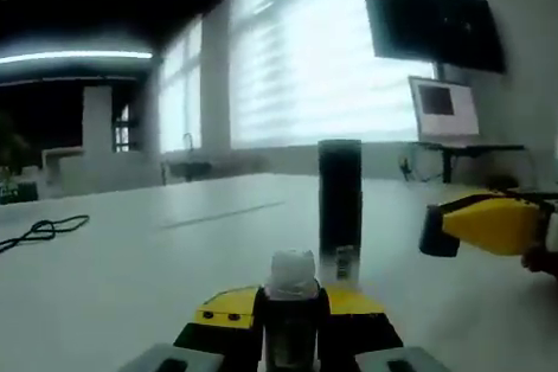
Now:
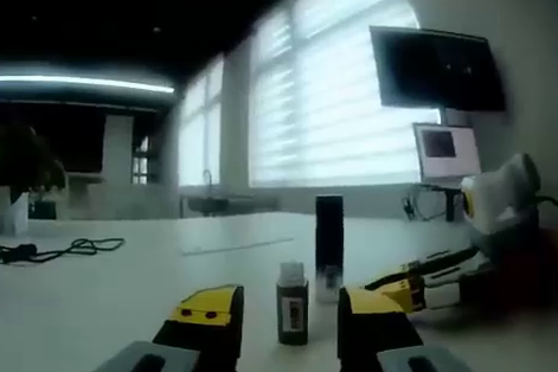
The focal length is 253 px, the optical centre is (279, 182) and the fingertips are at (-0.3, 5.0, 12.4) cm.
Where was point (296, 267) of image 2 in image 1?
[301, 264]
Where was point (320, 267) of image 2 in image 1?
[327, 246]
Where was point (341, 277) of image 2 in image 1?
[358, 257]
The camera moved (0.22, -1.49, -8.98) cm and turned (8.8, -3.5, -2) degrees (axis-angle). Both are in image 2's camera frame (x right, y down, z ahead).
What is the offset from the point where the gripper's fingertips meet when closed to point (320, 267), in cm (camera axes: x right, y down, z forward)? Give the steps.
In image 1: (327, 246)
Lens distortion: too large to triangulate
Depth ≈ 26.0 cm
Right of the camera ≈ 4.5 cm
Down from the camera ≈ 9.2 cm
Offset = (right, down, depth) − fingertips = (4.5, 9.2, 26.0) − (-0.3, 5.0, 12.4) = (4.8, 4.2, 13.6) cm
If I closed now, would that point be between the fingertips? no
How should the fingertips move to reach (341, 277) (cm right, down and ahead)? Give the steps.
In image 1: (358, 257)
Lens distortion: small
Without the rotation = (358, 257) rotated by (-8.8, 3.5, 2) degrees = (377, 307)
Shift in x = 377 − 341 = 36 px
Pixels from centre = 377 − 279 = 98 px
Depth = (focal length × move right − pixels from centre × move ahead) ÷ shift = (253 × 0.22 − 98 × (-8.98)) ÷ 36 = (55.66 − (-880.04)) ÷ 36 = 935.7 ÷ 36 = 26.0 cm
Right of the camera ≈ 6.9 cm
Down from the camera ≈ 10.6 cm
Offset = (right, down, depth) − fingertips = (6.9, 10.6, 26.0) − (-0.3, 5.0, 12.4) = (7.2, 5.6, 13.6) cm
If I closed now, would that point be between the fingertips? no
